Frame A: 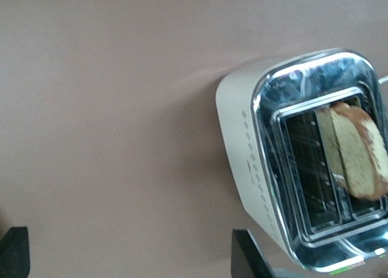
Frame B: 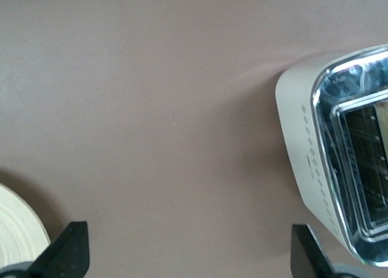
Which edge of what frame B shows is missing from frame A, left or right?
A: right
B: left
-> B: left
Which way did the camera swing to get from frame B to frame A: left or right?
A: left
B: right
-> B: right
